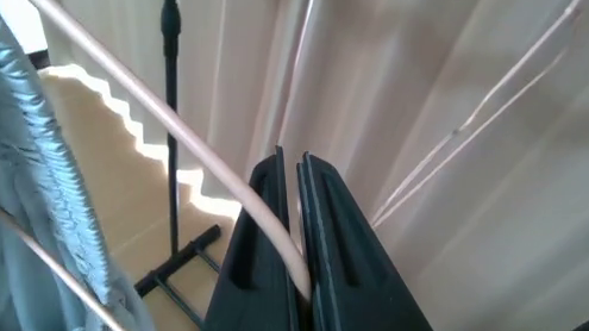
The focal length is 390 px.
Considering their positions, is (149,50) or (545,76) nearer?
(545,76)

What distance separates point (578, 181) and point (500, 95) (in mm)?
188

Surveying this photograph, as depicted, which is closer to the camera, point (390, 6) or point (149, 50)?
point (390, 6)

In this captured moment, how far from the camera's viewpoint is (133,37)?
3.469 feet

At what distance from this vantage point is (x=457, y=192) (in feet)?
2.538

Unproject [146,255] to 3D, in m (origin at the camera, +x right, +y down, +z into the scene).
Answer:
(-0.445, 0.270, 1.124)

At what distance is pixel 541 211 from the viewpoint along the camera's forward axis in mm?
710

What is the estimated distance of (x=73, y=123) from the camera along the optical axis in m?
1.424

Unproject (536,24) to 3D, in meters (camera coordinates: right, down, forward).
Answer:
(0.335, -0.196, 0.573)

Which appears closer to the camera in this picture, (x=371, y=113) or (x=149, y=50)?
(x=371, y=113)

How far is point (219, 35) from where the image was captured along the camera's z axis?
87.7 cm

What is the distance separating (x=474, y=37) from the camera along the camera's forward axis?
2.036 feet

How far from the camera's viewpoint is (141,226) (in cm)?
118.3

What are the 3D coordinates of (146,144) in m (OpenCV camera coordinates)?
(-0.534, -0.076, 1.368)

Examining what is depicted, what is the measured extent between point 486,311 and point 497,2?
668mm

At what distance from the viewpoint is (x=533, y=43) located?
585 mm

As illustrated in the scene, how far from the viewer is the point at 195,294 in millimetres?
1074

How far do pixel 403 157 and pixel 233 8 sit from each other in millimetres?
460

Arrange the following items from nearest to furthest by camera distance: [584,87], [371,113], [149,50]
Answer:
[584,87] → [371,113] → [149,50]

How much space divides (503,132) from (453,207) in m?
0.189

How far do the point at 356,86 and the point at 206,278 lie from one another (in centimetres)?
70.6

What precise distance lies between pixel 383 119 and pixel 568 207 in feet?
1.115

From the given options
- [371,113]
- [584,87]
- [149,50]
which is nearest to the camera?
[584,87]
